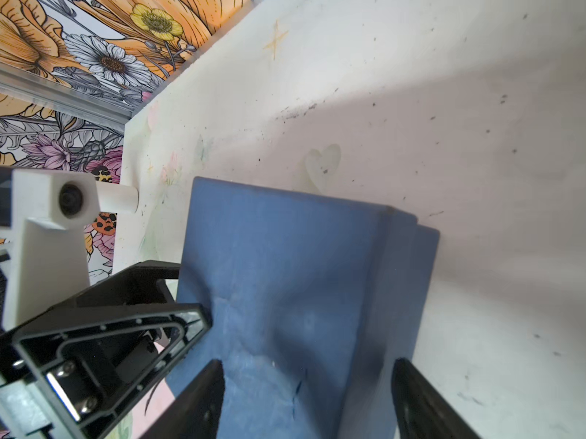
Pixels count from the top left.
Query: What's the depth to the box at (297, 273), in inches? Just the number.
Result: 3.6
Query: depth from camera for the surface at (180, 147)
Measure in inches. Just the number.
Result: 14.9
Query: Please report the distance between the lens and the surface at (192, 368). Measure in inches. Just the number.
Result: 5.6
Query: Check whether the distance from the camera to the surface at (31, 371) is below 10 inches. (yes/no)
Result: Yes.
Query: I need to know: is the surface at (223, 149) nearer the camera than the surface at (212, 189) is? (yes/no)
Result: No.
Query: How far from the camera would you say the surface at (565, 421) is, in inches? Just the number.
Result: 3.4
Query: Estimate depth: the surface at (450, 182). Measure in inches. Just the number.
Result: 4.9
